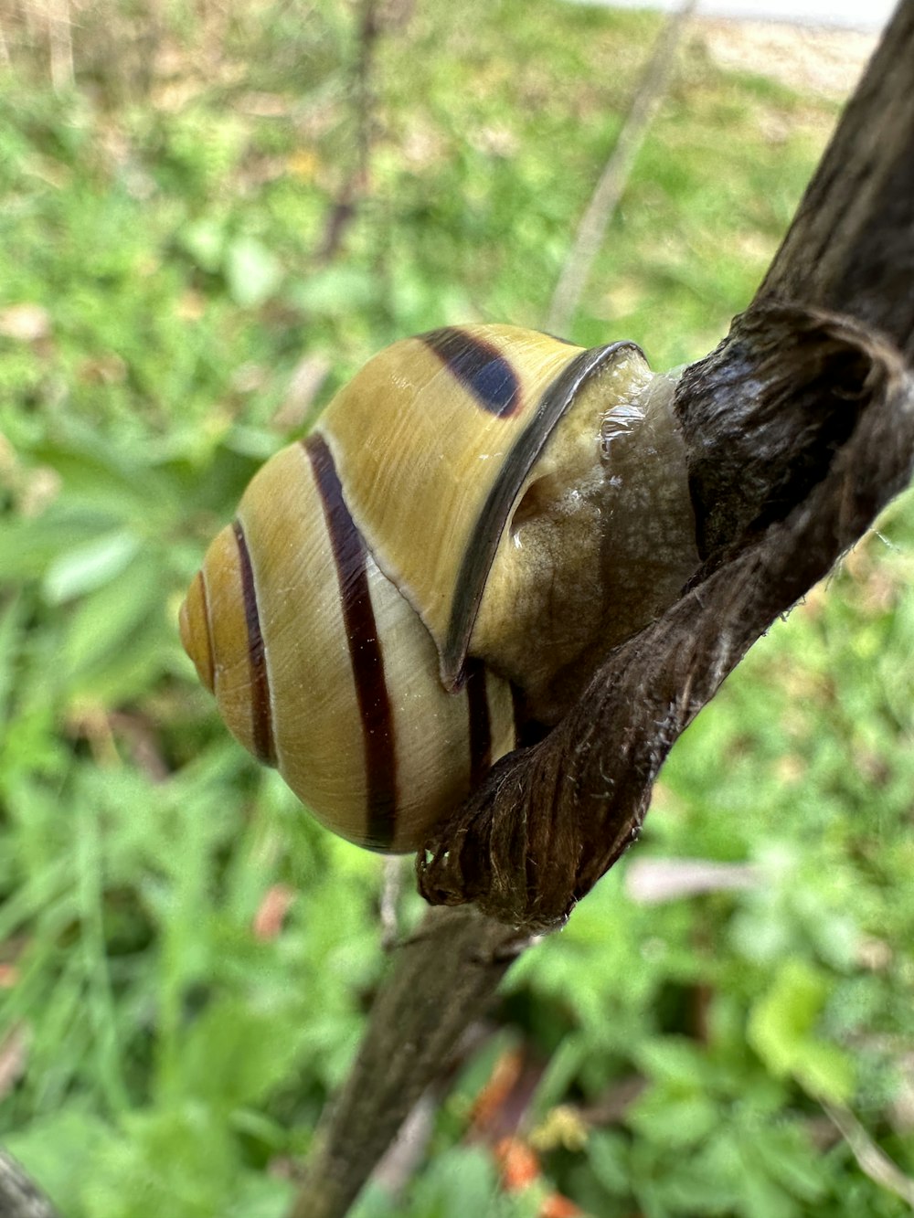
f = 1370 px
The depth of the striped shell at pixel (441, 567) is 4.8 cm.
